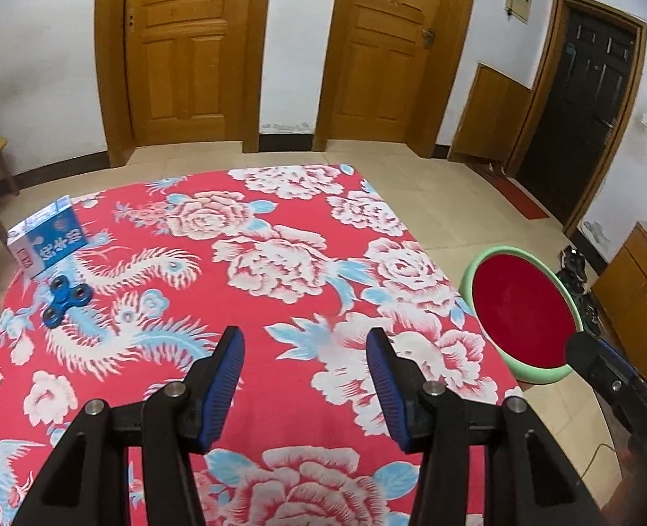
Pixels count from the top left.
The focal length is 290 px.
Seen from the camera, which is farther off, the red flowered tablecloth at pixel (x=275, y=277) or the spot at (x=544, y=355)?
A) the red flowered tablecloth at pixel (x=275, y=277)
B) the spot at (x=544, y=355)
B) the spot at (x=544, y=355)
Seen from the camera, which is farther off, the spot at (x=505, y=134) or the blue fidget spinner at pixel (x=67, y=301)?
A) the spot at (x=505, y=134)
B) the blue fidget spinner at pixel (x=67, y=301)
A) the spot at (x=505, y=134)
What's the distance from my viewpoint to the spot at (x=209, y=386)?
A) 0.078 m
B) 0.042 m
A) 0.078 m
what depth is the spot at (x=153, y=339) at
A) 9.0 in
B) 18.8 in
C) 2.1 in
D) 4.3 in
A) 9.0 in
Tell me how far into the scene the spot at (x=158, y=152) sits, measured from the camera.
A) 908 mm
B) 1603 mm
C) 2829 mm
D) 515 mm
B) 1603 mm
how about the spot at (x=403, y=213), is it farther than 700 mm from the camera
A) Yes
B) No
A) Yes
